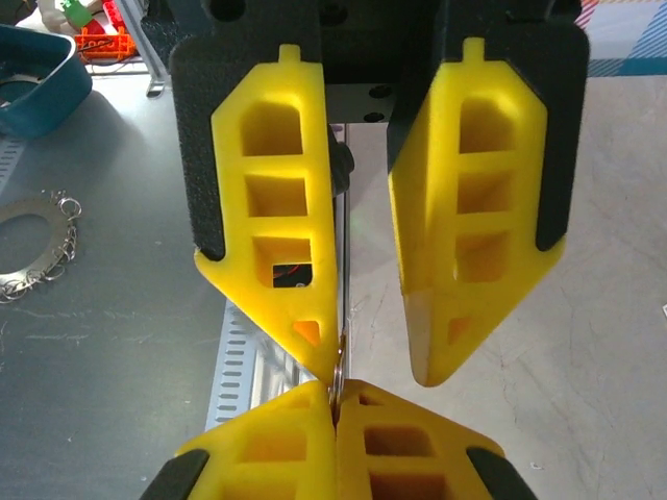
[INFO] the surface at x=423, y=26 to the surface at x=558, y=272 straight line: 438 millimeters
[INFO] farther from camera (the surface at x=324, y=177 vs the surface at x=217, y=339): The surface at x=217, y=339
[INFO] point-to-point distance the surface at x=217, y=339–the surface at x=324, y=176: 390 millimeters
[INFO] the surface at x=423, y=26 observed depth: 83 millimeters
